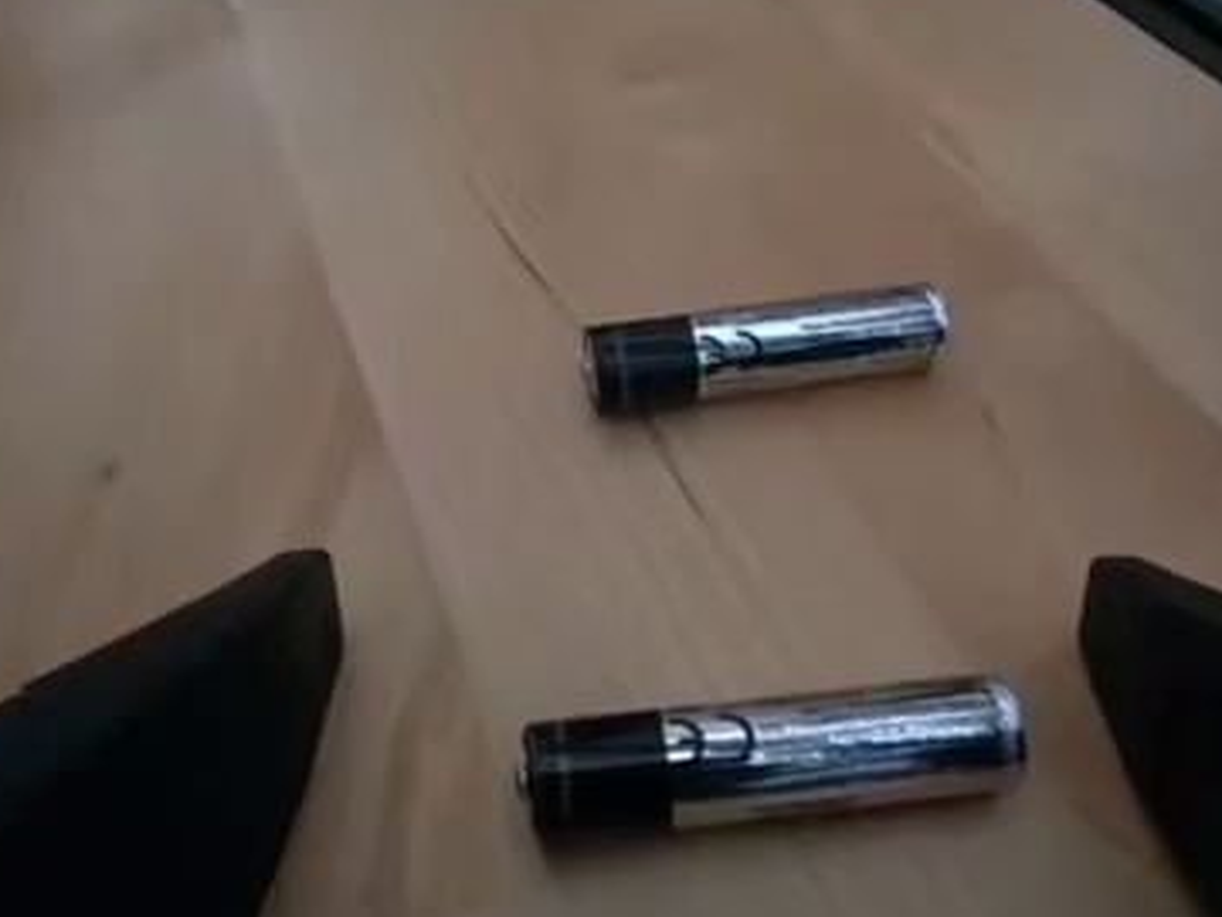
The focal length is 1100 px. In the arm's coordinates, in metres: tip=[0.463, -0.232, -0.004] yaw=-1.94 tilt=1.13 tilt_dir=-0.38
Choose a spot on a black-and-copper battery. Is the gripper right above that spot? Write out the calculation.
Black-and-copper battery: at (694, 765)
Where the gripper would land: (710, 606)
Offset right in the image ~ -0.003 m
Offset up in the image ~ -0.019 m
Image right, in the arm's axes = (cos(yaw), sin(yaw)) = (cos(-1.94), sin(-1.94)) = (-0.361, -0.933)
Image up, in the arm's axes = (-sin(yaw), cos(yaw)) = (0.933, -0.361)
Move = offset right * image right + offset up * image up = -0.003 * (-0.361, -0.933) + (-0.019) * (0.933, -0.361) = (-0.017, 0.010) m
New position = tip + move = (0.463, -0.232) + (-0.017, 0.010) = (0.446, -0.222) m
Distance to move = sqrt((-0.017)**2 + 0.010**2) = 0.01972 m
Lined up (within 0.02 m)? 0.01972 < 0.02, so yes
